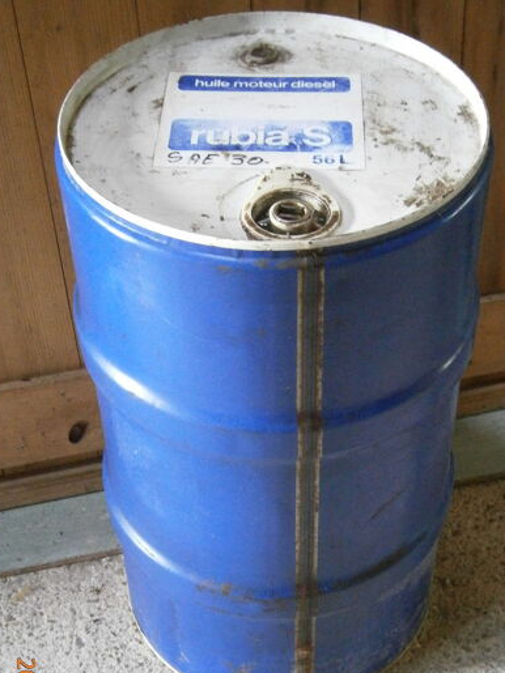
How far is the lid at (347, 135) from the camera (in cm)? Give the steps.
Edges: (55, 130), (488, 130)
Actual size: about 37.8 cm
Size in the image = 488 - 55 = 433 px
Focal length: about 1140 px
Depth = focal length * actual size / size in the image = 1140 * 37.8 / 433 = 99.5 cm
